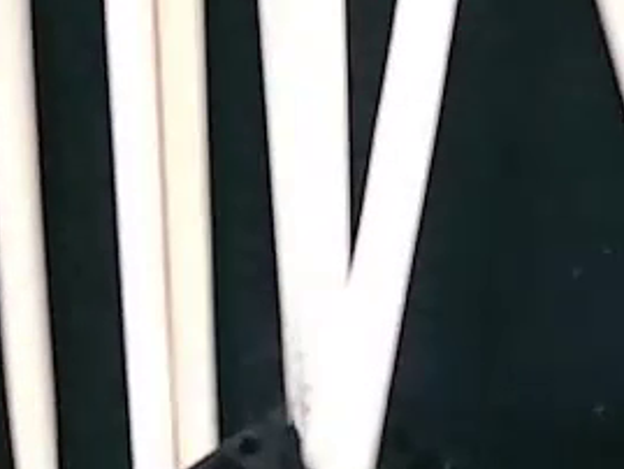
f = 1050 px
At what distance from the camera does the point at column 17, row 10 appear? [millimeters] 129 mm.
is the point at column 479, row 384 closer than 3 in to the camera No.
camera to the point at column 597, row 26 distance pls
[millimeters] 130 mm.
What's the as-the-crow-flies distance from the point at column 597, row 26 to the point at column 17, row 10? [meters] 0.070 m.
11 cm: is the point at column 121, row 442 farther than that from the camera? Yes.
